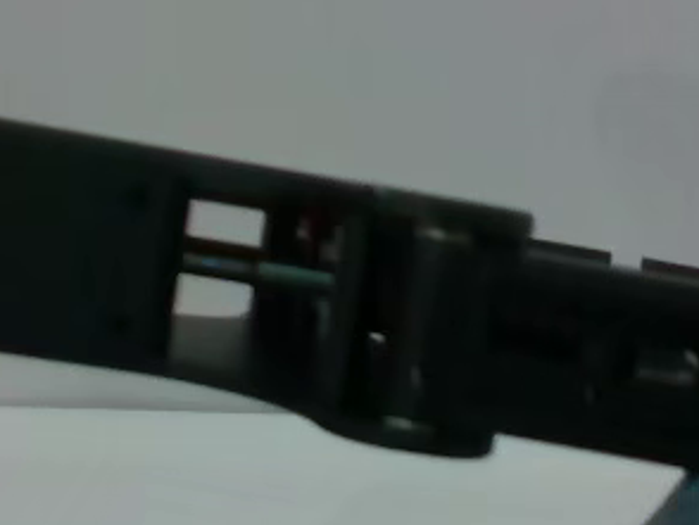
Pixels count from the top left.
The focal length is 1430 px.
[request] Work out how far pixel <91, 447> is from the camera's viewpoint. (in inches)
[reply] 24.2in
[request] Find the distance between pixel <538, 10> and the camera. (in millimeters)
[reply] 425mm
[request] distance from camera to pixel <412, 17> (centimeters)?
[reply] 45.1cm
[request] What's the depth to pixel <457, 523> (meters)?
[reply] 0.456m
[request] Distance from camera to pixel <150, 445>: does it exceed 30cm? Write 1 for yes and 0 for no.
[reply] 1
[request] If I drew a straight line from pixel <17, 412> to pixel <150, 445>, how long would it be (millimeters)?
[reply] 116mm
